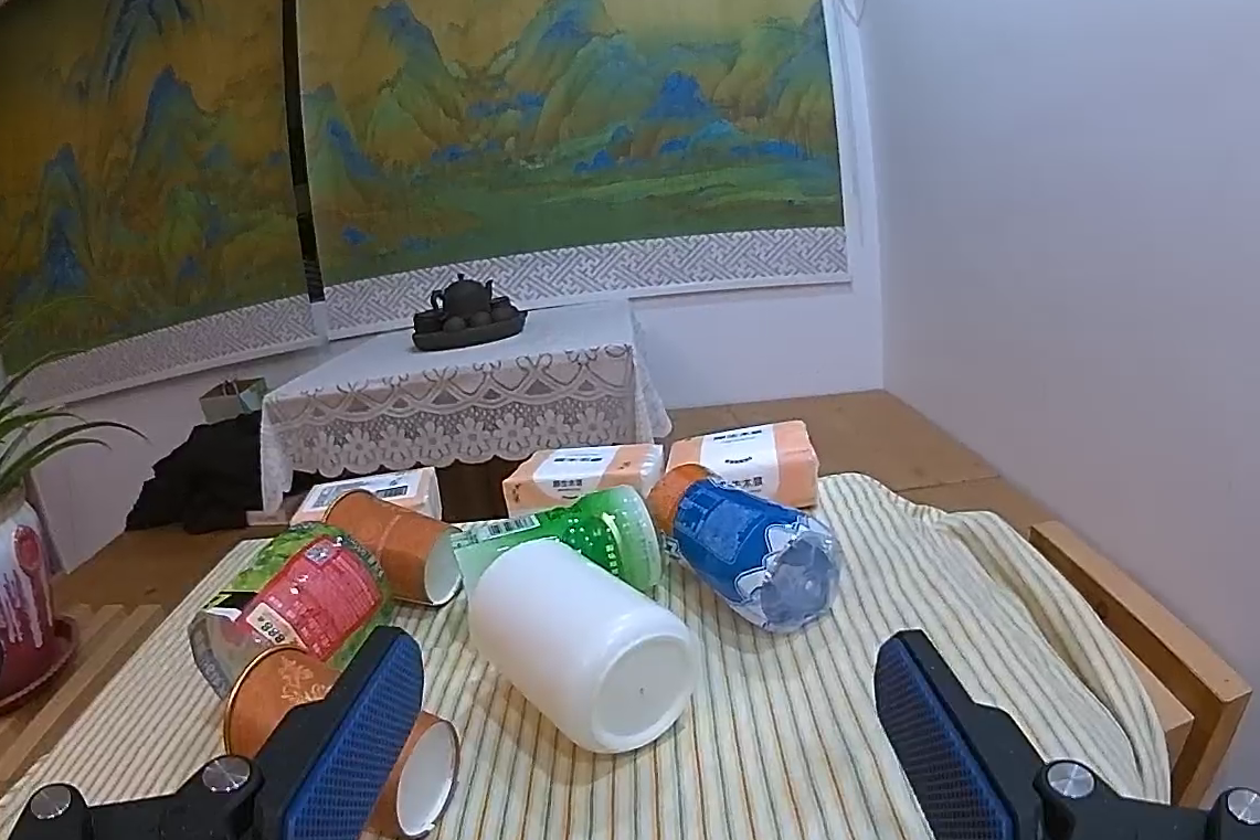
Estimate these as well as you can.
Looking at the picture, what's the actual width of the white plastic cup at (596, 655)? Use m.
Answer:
0.066 m
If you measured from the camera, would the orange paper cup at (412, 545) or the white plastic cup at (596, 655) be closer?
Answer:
the white plastic cup
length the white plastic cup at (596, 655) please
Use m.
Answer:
0.113 m
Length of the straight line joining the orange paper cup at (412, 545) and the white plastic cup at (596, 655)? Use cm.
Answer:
19.3 cm
